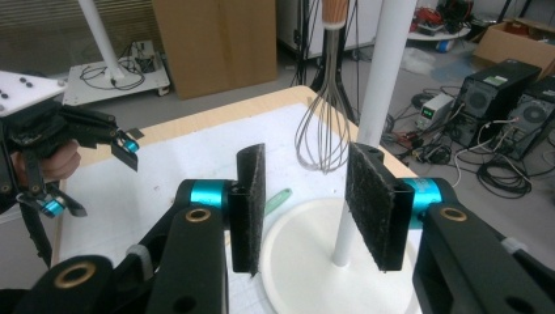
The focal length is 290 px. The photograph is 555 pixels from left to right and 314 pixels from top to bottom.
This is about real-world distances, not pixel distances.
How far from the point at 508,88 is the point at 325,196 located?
1.359 metres

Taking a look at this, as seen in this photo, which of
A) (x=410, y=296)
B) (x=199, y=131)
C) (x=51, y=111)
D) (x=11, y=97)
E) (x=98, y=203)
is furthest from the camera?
(x=199, y=131)

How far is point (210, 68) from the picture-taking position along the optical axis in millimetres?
1892

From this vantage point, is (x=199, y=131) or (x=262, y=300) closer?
(x=262, y=300)

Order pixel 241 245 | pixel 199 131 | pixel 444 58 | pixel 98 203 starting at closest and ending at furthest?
pixel 241 245 < pixel 98 203 < pixel 199 131 < pixel 444 58

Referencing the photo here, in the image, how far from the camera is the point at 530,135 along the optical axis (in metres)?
1.326

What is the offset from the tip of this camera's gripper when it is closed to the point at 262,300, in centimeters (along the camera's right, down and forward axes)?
(-2.8, 16.9, 23.3)

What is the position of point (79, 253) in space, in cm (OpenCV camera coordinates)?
(-28.2, 13.8, 40.0)

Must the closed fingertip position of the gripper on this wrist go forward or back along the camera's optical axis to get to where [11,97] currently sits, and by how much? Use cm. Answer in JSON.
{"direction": "forward", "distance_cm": 13.8}

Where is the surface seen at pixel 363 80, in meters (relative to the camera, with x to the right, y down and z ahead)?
(0.640, -0.568, 2.134)

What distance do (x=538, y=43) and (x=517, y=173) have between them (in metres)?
1.127

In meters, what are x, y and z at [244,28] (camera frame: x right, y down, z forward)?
(-0.216, -0.820, 1.818)

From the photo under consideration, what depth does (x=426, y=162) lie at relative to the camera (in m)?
1.459

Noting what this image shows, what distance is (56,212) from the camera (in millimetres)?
277

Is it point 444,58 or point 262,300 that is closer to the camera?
point 262,300

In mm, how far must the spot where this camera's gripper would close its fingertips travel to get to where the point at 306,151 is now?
438

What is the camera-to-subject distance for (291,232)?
405 millimetres

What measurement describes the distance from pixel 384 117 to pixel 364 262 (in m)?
0.226

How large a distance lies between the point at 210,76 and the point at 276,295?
5.874ft

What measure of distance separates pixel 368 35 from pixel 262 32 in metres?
1.029

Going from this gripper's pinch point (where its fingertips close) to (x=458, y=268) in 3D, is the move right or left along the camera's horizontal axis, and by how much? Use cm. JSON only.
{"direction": "right", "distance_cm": 2.5}

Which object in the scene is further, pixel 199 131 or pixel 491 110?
pixel 491 110

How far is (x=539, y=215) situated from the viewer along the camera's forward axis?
3.929ft

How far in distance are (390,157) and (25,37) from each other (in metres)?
2.615

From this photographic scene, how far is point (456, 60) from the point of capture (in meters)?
2.328

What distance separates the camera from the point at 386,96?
0.675 ft

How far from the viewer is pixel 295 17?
6.911 ft
